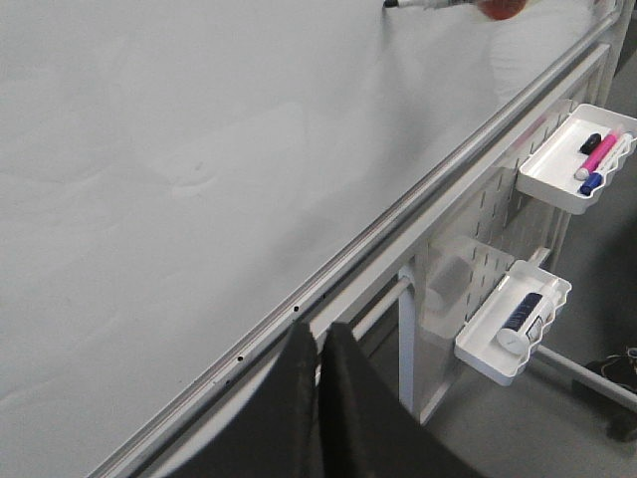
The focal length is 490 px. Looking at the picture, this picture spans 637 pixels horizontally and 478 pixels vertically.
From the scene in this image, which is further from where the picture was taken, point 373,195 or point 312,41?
point 373,195

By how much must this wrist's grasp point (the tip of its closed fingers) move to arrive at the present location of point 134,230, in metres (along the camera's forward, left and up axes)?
(0.085, 0.075, 0.028)

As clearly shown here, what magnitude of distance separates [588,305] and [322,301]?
110.2 cm

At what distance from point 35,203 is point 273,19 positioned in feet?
0.39

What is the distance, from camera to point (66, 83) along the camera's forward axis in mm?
160

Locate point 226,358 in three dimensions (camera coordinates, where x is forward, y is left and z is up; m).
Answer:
(0.285, 0.054, -0.080)

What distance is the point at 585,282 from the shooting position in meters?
1.27

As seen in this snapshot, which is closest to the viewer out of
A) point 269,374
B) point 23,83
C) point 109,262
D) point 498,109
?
point 269,374

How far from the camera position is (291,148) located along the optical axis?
9.93 inches

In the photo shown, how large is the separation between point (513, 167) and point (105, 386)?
496mm

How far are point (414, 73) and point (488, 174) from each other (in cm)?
21.2

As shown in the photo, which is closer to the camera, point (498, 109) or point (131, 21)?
point (131, 21)

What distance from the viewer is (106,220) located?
0.19 metres

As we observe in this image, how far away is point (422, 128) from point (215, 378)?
0.715ft

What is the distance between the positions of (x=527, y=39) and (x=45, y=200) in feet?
1.37

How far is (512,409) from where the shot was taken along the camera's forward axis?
1083 millimetres

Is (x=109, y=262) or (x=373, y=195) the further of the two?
(x=373, y=195)

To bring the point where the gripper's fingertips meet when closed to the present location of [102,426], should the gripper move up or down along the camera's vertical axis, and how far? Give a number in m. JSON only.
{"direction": "down", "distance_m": 0.066}

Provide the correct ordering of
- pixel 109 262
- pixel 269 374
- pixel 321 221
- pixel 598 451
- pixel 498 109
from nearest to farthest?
pixel 269 374 → pixel 109 262 → pixel 321 221 → pixel 498 109 → pixel 598 451

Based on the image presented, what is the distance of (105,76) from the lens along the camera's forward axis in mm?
168

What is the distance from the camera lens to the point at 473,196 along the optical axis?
19.95 inches

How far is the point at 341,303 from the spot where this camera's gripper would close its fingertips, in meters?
0.25

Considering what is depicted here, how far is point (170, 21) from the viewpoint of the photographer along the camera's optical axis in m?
0.18

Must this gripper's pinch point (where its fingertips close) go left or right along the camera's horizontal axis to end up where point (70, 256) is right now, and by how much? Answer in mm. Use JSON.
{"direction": "left", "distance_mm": 93}

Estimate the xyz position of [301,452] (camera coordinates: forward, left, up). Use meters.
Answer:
(0.066, 0.002, -0.031)

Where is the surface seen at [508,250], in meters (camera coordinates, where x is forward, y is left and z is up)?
(0.713, -0.273, -0.045)

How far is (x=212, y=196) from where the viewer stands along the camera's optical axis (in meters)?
0.23
